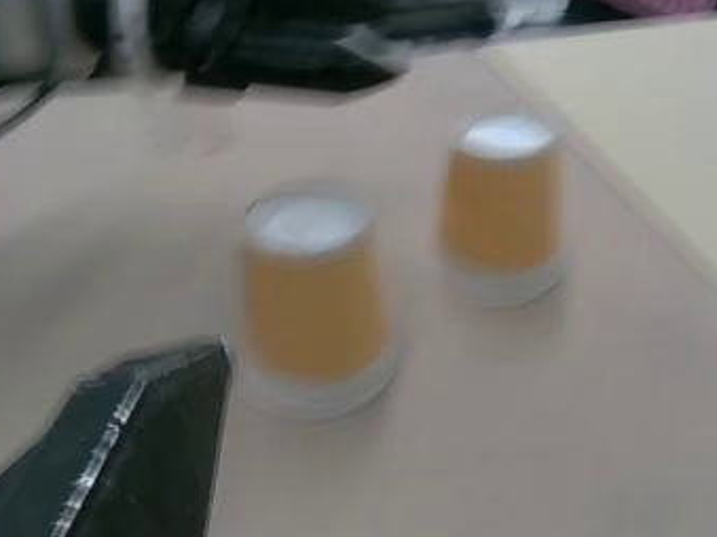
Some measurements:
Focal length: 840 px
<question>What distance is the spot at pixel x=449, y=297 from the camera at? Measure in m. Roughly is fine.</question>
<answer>0.43</answer>
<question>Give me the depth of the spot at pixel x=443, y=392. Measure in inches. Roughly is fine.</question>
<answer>15</answer>
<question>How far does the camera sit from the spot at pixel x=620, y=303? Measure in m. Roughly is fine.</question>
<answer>0.43</answer>
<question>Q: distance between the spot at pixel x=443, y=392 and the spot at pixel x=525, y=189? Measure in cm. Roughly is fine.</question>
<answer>11</answer>
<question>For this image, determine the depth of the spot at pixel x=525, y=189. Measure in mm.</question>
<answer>407</answer>
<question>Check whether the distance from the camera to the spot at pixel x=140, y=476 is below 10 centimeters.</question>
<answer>Yes</answer>
